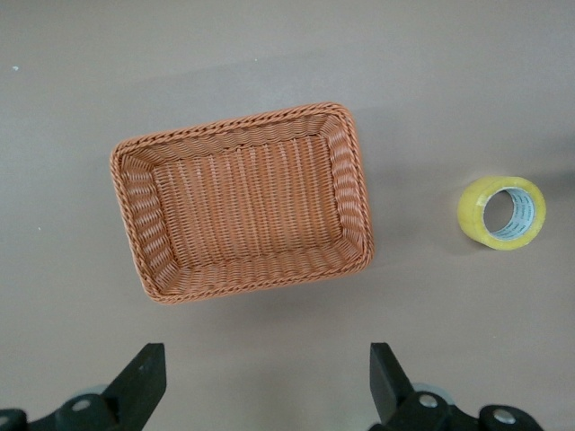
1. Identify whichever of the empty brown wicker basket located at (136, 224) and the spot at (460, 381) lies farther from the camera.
the spot at (460, 381)
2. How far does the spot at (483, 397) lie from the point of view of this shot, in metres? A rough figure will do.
approximately 0.60 m
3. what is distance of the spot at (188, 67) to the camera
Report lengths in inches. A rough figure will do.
approximately 20 in
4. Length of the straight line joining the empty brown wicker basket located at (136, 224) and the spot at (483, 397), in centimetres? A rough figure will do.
approximately 64 cm
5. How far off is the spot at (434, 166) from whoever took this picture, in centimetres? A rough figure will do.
approximately 54 cm
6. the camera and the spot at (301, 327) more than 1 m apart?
nope
